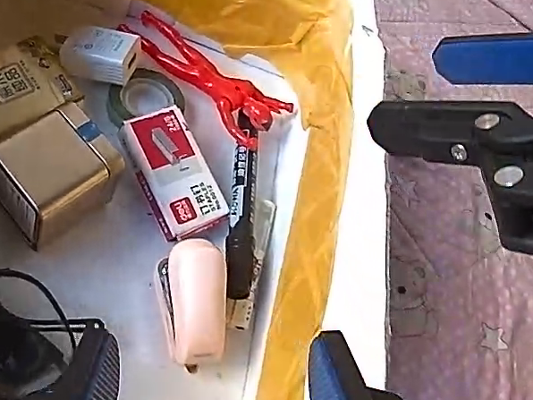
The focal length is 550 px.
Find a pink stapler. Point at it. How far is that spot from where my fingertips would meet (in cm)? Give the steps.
Where the fingertips would meet: pixel (211, 345), depth ≈ 13.1 cm
Pink stapler: pixel (195, 302), depth ≈ 26.5 cm
Forward = object depth − fingertip depth = 26.5 − 13.1 = 13.4 cm
Right of the fingertips ≈ -0.8 cm
Down from the fingertips ≈ 1.4 cm
Total distance = √(forward² + right² + down²) = √(13.4² + (-0.8)² + 1.4²) = 13.5 cm
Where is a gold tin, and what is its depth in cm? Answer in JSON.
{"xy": [54, 177], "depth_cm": 24.7}
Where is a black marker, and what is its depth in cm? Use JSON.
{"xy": [241, 213], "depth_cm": 30.6}
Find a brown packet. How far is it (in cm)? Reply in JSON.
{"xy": [0, 97], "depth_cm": 28.1}
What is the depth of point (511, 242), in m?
0.110
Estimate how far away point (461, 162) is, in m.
0.147
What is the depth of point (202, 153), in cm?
31.5
